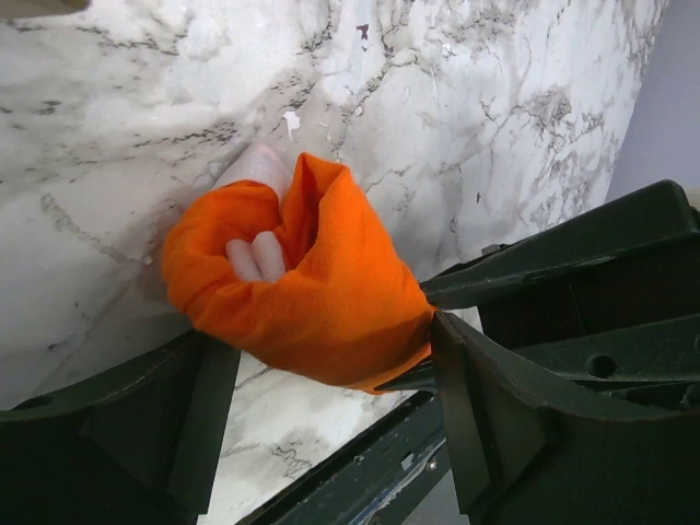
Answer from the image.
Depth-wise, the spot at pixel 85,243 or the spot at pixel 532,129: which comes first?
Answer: the spot at pixel 85,243
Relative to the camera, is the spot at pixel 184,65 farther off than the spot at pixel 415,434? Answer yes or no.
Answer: no
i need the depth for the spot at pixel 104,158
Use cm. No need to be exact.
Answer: 11 cm
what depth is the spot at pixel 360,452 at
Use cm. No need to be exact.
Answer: 27 cm
